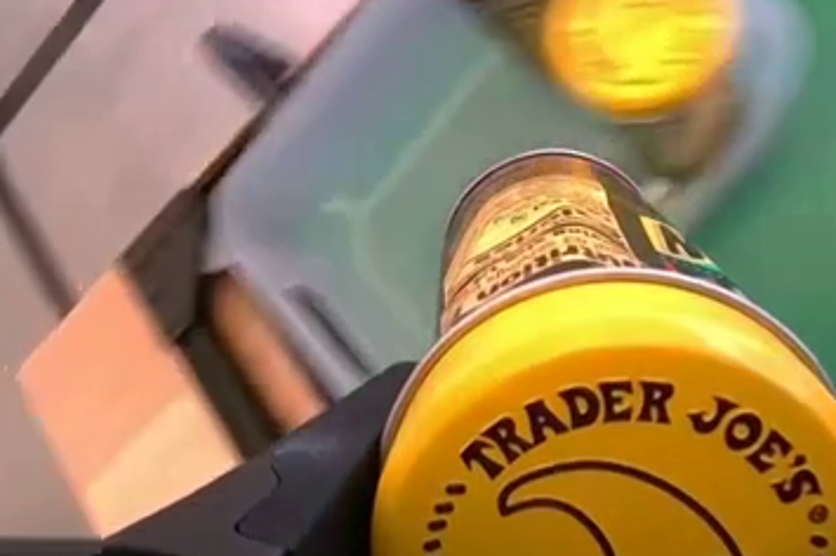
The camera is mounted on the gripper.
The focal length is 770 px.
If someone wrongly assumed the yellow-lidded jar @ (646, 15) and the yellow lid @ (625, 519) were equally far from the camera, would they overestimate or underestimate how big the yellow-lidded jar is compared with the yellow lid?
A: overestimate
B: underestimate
B
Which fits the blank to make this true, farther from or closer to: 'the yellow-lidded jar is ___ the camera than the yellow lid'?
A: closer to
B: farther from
B
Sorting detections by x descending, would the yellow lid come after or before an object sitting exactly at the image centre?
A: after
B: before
B
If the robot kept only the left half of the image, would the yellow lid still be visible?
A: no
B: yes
A
